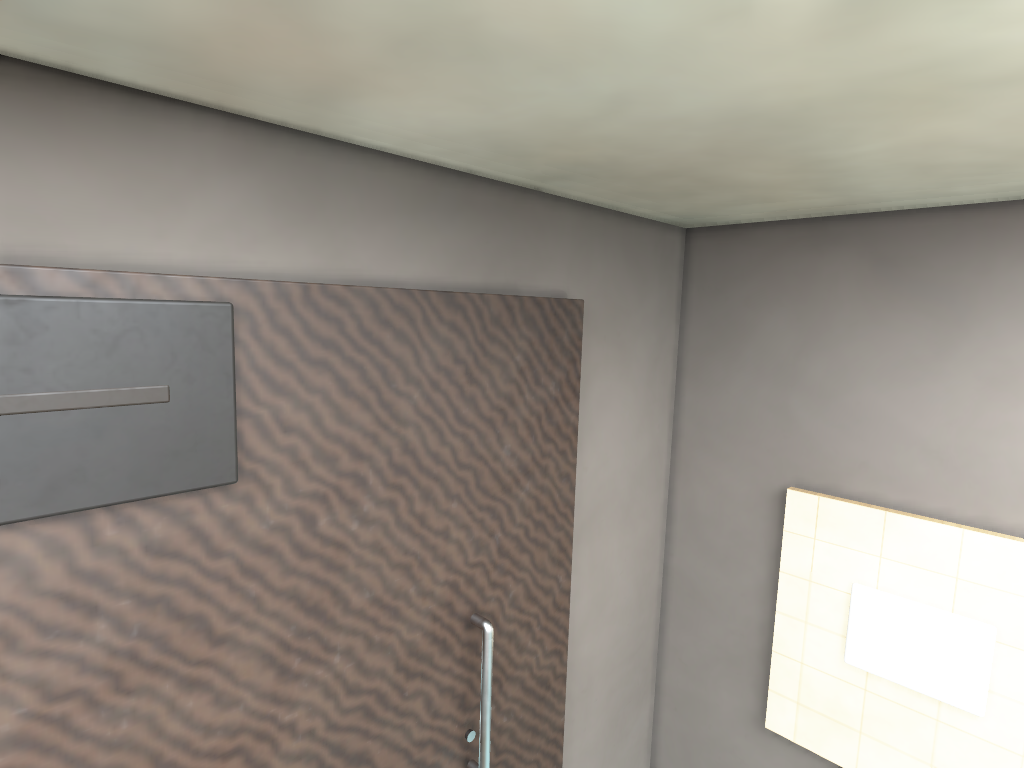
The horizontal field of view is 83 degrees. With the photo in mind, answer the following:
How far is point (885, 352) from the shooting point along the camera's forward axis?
1683mm

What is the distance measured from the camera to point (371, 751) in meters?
1.271

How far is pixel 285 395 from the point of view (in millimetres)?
1045

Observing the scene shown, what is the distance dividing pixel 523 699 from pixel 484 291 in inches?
44.89

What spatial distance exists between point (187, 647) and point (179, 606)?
3.03 inches

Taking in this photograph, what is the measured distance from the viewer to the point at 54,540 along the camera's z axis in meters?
0.828

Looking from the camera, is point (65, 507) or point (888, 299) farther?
point (888, 299)

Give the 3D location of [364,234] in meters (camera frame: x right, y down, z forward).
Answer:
(-0.303, -0.307, 1.188)

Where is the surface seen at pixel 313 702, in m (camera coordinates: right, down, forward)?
(-0.396, 0.636, 1.155)

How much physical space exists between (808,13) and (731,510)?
5.659 ft

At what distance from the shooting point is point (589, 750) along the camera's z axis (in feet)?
6.625

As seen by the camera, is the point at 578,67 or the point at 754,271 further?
the point at 754,271

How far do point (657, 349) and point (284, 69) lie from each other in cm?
153.2

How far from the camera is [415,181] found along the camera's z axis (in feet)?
4.137

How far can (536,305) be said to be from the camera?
1.490m

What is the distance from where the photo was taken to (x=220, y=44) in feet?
2.383

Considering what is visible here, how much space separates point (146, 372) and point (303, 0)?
0.576 m

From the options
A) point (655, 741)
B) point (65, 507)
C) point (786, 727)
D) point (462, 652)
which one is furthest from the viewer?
point (655, 741)

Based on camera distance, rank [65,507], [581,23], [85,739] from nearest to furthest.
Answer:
1. [581,23]
2. [65,507]
3. [85,739]

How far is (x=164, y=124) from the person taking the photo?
91.9cm

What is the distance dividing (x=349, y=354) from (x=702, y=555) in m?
1.590

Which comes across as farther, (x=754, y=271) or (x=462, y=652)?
(x=754, y=271)

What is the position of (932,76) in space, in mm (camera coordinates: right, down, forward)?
(548, -401, 753)
